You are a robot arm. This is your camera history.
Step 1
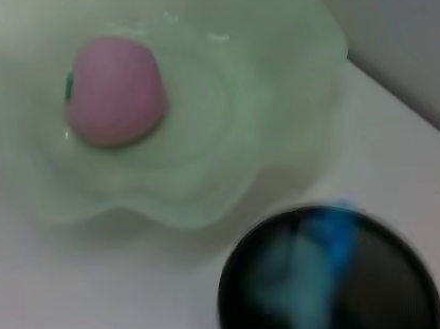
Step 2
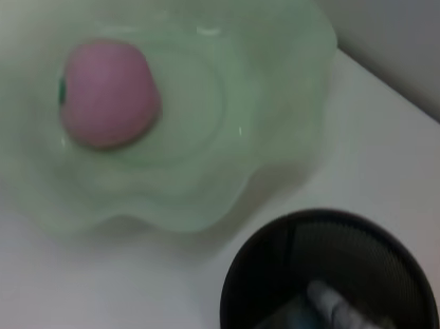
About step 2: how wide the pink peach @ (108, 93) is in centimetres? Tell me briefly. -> Maybe 5.7 cm.
